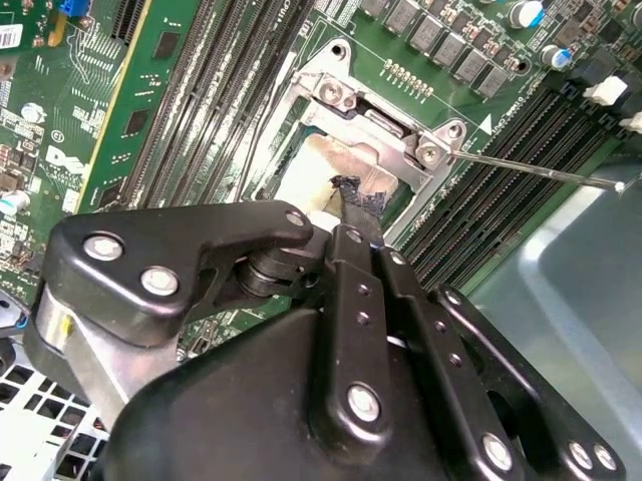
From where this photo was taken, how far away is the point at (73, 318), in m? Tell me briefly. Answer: From where the picture was taken, the point at (73, 318) is about 0.069m away.
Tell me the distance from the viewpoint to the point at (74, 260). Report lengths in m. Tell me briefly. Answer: The distance between the lens and the point at (74, 260) is 0.065m.
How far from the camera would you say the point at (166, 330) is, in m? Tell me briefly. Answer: Relative to the camera, the point at (166, 330) sits at a depth of 0.069m.
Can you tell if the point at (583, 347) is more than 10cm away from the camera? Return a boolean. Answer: true
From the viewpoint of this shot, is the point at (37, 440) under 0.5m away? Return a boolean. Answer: true
